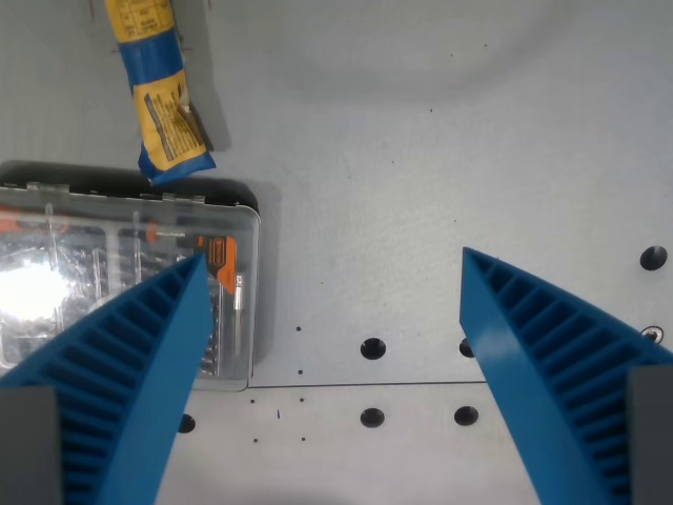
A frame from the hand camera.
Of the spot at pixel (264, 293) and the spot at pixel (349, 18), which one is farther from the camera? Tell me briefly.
My answer is the spot at pixel (264, 293).
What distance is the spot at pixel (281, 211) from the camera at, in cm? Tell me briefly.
The camera is 40.5 centimeters from the spot at pixel (281, 211).
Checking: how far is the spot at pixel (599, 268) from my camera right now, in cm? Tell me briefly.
Somewhere near 42.6 centimeters.
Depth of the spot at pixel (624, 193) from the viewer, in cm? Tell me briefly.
40.4 centimeters from the camera.
